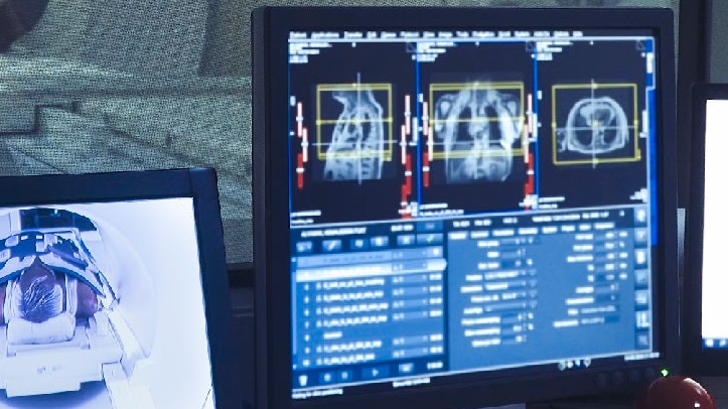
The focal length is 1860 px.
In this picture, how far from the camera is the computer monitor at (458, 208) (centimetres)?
Somewhere near 162.3 centimetres.
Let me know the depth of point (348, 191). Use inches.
62.5 inches from the camera.
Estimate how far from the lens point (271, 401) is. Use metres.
It's 1.580 metres away.
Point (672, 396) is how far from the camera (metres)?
I'd say 1.687 metres.
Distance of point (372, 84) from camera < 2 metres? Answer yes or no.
yes
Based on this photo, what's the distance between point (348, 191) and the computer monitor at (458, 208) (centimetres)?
Best guess: 10.6 centimetres.
